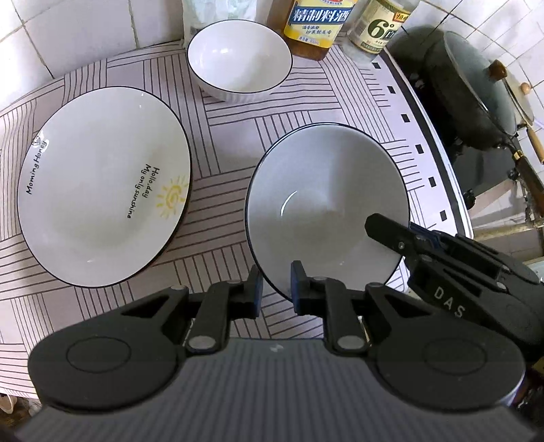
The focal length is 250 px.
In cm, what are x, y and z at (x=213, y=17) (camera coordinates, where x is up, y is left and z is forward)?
(23.3, 7.2, 23.3)

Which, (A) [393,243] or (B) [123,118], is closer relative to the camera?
(A) [393,243]

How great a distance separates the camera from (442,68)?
1.095 feet

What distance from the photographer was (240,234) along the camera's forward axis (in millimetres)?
262

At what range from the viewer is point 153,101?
0.707ft

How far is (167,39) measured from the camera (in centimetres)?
29.1

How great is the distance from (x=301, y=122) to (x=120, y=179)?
221 mm

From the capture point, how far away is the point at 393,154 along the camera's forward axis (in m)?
0.33

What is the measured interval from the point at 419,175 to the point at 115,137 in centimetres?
40.6

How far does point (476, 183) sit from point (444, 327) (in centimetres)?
67.1

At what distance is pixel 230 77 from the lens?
28.6 centimetres

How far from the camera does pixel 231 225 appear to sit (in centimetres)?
26.0

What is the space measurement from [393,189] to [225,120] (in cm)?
20.6

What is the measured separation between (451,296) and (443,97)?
1.435 ft

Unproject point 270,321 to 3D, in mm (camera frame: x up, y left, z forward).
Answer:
(-115, 4, 249)

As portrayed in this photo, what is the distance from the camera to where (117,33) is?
0.24 metres

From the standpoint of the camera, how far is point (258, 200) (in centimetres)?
14.3

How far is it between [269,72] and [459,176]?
489mm

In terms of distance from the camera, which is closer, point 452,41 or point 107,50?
point 107,50

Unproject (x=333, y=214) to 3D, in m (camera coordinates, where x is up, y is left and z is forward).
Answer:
(-0.002, -0.044, 0.181)

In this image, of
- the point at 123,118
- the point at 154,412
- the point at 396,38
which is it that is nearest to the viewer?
the point at 154,412

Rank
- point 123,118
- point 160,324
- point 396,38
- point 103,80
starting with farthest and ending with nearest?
point 396,38, point 103,80, point 123,118, point 160,324
